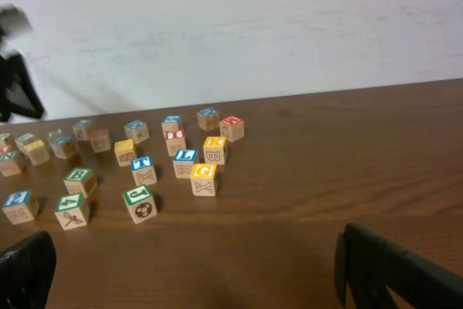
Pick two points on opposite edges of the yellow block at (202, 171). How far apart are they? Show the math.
True size ~ 3.1 cm
Opposite edges: (191, 171), (216, 171)
Size in pixels = 216 - 191 = 25 px
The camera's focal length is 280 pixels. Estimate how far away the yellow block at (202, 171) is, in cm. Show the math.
Depth = focal length * true size / size in pixels = 280 * 3.1 / 25 = 34.7 cm
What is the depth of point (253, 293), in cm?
24.4
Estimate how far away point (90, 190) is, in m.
0.395
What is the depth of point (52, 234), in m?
0.341
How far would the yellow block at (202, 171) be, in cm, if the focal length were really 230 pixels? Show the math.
Depth = focal length * true size / size in pixels = 230 * 3.1 / 25 = 28.5 cm
